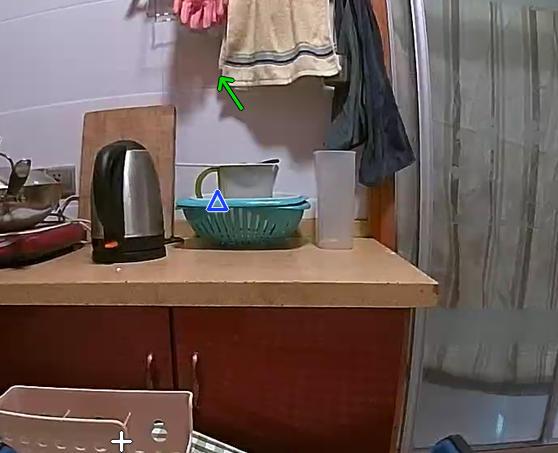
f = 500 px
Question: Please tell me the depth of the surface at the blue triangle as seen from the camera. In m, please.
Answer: 1.02

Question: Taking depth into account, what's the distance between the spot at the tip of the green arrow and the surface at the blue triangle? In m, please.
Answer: 0.39

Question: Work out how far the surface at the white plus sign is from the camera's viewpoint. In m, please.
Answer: 0.38

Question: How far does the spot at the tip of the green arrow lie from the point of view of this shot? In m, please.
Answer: 1.24

